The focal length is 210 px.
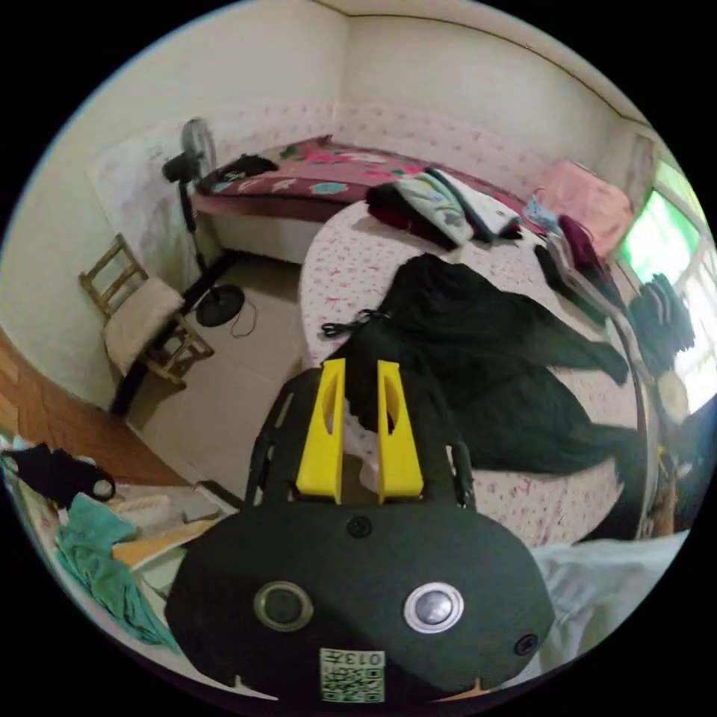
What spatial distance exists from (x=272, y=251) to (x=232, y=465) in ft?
4.25

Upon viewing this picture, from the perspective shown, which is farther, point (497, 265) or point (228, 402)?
point (228, 402)

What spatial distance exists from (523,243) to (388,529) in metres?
1.04

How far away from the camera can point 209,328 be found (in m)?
1.19

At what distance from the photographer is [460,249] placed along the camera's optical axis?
0.49 m

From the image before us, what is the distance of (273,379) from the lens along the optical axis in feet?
3.55

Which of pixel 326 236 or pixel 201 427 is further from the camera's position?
pixel 201 427

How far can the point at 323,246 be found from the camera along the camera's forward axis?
437 mm

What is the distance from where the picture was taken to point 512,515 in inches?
8.41

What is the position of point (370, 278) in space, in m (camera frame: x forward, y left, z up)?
(0.395, -0.020, 0.169)

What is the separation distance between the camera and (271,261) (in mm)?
1484

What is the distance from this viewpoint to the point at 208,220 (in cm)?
102.4

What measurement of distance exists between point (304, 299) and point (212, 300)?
1336 millimetres

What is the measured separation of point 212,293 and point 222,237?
46.4 cm

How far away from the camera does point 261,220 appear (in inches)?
38.28

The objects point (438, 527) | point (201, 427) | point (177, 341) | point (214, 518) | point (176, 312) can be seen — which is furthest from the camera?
point (177, 341)

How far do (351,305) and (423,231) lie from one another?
31.8 centimetres

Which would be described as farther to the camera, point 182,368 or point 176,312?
point 182,368

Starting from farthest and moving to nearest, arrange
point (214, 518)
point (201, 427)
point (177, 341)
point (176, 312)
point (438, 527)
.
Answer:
point (177, 341) → point (201, 427) → point (176, 312) → point (214, 518) → point (438, 527)

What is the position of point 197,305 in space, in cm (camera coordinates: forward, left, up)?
(124.7, 121.1, 43.0)

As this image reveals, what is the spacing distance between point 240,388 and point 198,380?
0.997ft

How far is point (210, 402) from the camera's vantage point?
3.222 feet

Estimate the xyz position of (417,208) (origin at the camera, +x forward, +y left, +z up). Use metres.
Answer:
(0.416, -0.137, 0.376)
